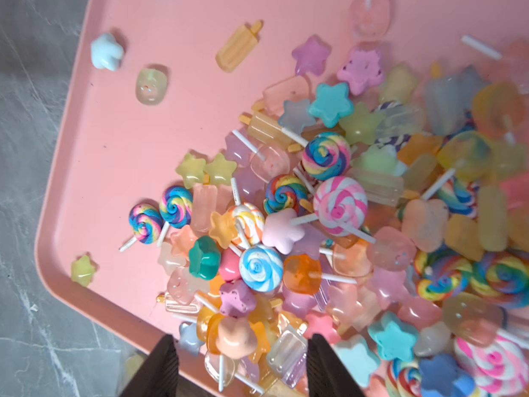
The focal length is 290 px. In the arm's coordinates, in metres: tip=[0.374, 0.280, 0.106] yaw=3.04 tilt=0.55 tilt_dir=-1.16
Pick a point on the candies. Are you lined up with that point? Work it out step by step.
Candies: pixel (329, 225)
Going straight down, the gripper lands at: (279, 284)
Gap right in the image ≈ 0.027 m
Gap up in the image ≈ 0.034 m
Image right, in the arm's axes = (cos(yaw), sin(yaw)) = (cos(3.04), sin(3.04)) = (-0.995, 0.101)
Image up, in the arm's axes = (-sin(yaw), cos(yaw)) = (-0.101, -0.995)
Move = gap right × image right + gap up × image up = 0.027 × (-0.995, 0.101) + 0.034 × (-0.101, -0.995) = (-0.030, -0.031) m
New position = tip + move = (0.374, 0.280) + (-0.030, -0.031) = (0.344, 0.249) m
Distance to move = √((-0.030)² + (-0.031)²) = 0.043 m
Lined up (within 0.02 m)? 0.043 ≥ 0.02, so no
